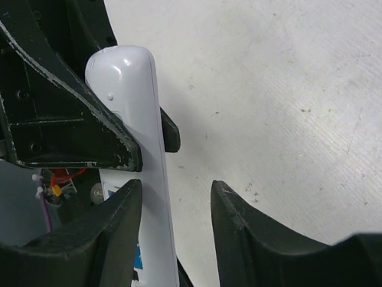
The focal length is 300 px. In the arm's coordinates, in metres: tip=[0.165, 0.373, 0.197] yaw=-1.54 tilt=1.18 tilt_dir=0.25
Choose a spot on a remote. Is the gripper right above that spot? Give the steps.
Remote: at (154, 169)
Where the gripper would land: (268, 208)
Offset right in the image: about -0.009 m
Offset up in the image: about 0.008 m
Image right, in the arm's axes = (cos(yaw), sin(yaw)) = (cos(-1.54), sin(-1.54)) = (0.031, -1.000)
Image up, in the arm's axes = (-sin(yaw), cos(yaw)) = (1.000, 0.031)
Move = offset right * image right + offset up * image up = -0.009 * (0.031, -1.000) + 0.008 * (1.000, 0.031) = (0.008, 0.009) m
Target = tip + move = (0.165, 0.373) + (0.008, 0.009) = (0.173, 0.382) m
Length of the move = sqrt(0.008^2 + 0.009^2) = 0.012 m
Lined up (within 0.02 m)? 0.012 < 0.02, so yes
